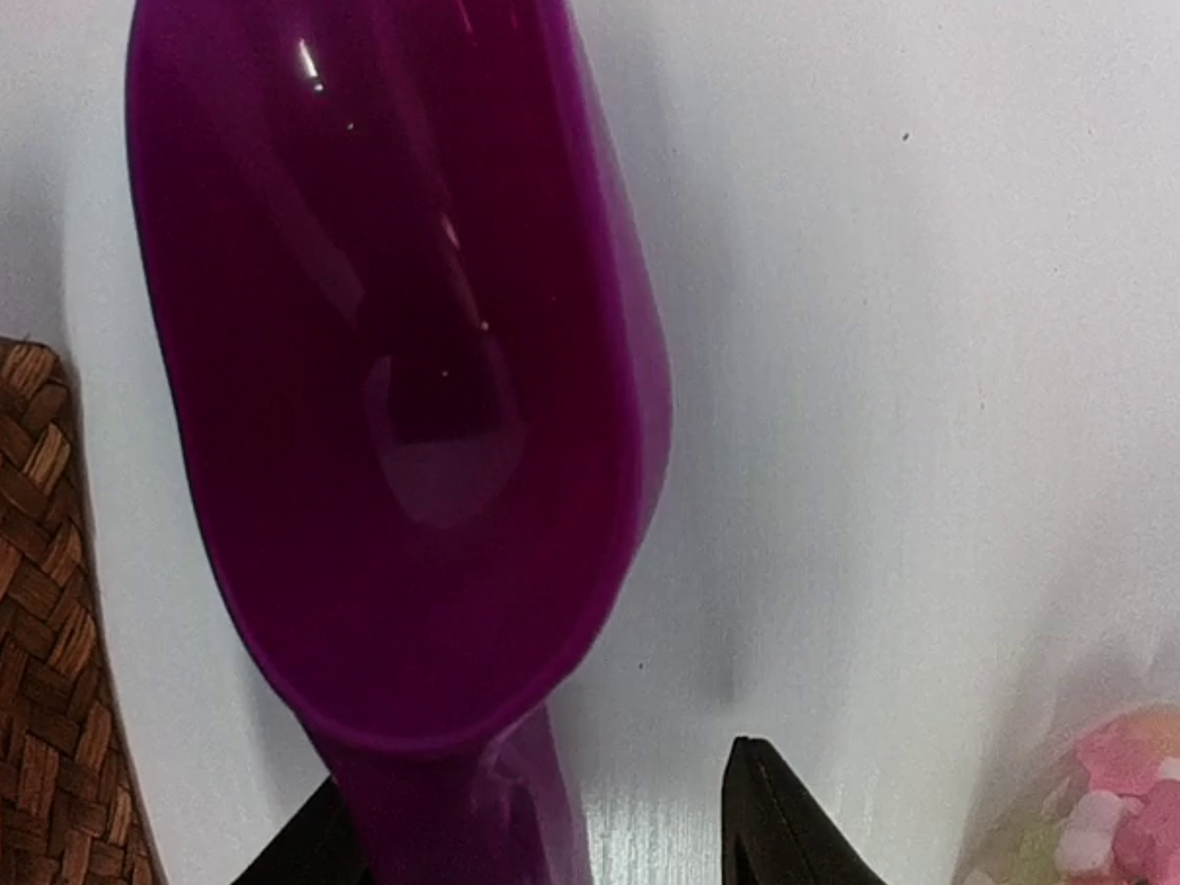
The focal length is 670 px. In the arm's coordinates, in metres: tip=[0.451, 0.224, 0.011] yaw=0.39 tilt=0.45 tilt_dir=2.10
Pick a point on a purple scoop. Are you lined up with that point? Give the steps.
Purple scoop: at (400, 371)
Where the gripper would land: (540, 770)
Offset right in the image ≈ -0.020 m
Offset up in the image ≈ 0.064 m
Image right, in the arm's axes = (cos(yaw), sin(yaw)) = (cos(0.39), sin(0.39)) = (0.925, 0.380)
Image up, in the arm's axes = (-sin(yaw), cos(yaw)) = (-0.380, 0.925)
Move = offset right × image right + offset up × image up = -0.020 × (0.925, 0.380) + 0.064 × (-0.380, 0.925) = (-0.043, 0.052) m
Target = tip + move = (0.451, 0.224) + (-0.043, 0.052) = (0.408, 0.276) m
Length of the move = √((-0.043)² + 0.052²) = 0.067 m
Lined up (within 0.02 m)? 0.067 ≥ 0.02, so no
